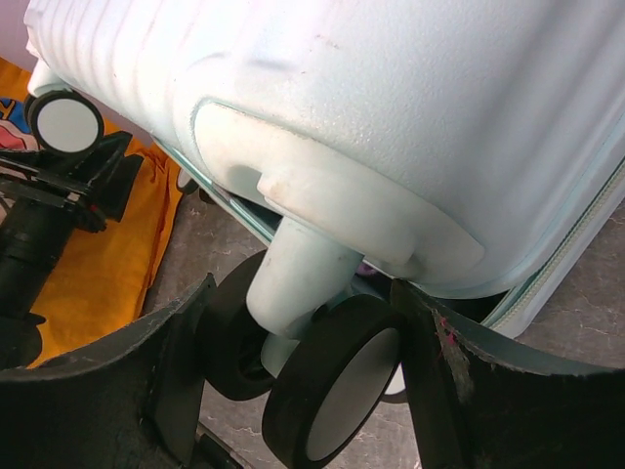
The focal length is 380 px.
> Estimate the camera's range to pixel (387, 65). (Unit: inches) Reply in plain English.
Maybe 3.6 inches.
> Estimate the camera's range to pixel (187, 21). (Unit: inches) Reply in plain English.
Maybe 5.3 inches.
> Estimate the camera's range to pixel (440, 94). (Unit: inches) Reply in plain English.
Maybe 3.7 inches.
> Estimate the camera's range to pixel (452, 165). (Unit: inches) Reply in plain English.
Maybe 3.9 inches.
> Estimate the camera's range to pixel (54, 255). (Unit: inches) Reply in plain English.
Maybe 14.6 inches.
